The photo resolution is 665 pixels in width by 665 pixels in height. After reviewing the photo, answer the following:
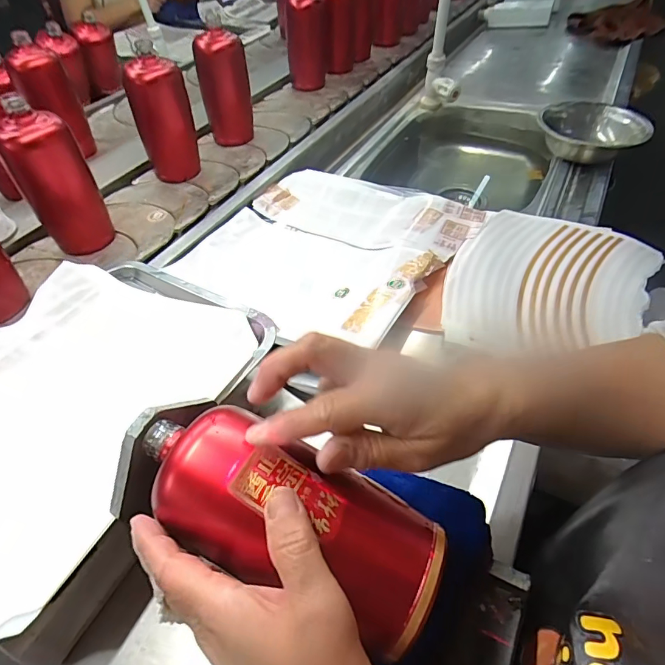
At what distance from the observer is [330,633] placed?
17.8 cm

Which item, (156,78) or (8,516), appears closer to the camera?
(8,516)

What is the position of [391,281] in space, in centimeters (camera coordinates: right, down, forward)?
(6.8, -5.9, 49.9)

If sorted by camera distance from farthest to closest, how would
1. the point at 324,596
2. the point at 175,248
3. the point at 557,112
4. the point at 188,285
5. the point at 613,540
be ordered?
the point at 557,112 → the point at 175,248 → the point at 188,285 → the point at 613,540 → the point at 324,596

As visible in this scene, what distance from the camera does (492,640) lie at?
0.906 feet

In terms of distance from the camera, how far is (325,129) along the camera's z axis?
2.667 ft

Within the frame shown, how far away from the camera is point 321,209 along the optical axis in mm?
662

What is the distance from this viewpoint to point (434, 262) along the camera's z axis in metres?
0.528

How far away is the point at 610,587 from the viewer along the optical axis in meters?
0.206

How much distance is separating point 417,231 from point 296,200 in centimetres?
21.6

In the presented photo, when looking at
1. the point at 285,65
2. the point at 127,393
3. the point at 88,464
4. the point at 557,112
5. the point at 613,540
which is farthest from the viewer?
the point at 285,65

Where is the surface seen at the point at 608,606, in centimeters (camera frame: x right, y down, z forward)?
(12.9, 12.8, 20.3)

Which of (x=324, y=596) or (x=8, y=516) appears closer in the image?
(x=324, y=596)

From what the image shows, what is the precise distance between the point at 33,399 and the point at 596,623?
0.475 m

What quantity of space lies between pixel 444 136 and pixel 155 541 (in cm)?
98.7

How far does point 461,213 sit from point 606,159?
0.305 m

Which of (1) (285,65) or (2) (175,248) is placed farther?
(1) (285,65)

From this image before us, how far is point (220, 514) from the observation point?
0.791 ft

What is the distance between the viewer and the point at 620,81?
0.891 meters

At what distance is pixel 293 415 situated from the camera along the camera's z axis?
8.85 inches

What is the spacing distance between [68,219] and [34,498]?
1.230 ft

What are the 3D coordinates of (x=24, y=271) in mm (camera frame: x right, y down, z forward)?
(-414, -82, 582)

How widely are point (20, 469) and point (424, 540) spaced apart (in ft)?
1.133
